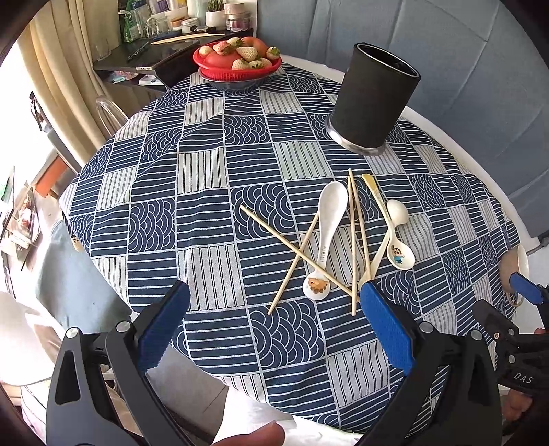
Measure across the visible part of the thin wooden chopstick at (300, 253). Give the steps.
Real size ≈ 16.6 cm
Edge pixels: (240, 205), (352, 295)
Size in the image = √((352 - 240)² + (295 - 205)²) = 144 px
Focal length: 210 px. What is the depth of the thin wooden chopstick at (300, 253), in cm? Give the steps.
Distance = focal length · real size / size in the image = 210 · 16.6 / 144 = 24.2 cm
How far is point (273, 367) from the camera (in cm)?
18.6
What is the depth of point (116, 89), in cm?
59.2
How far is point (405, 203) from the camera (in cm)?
28.4
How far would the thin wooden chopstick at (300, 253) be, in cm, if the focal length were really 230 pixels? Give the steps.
Distance = focal length · real size / size in the image = 230 · 16.6 / 144 = 26.5 cm
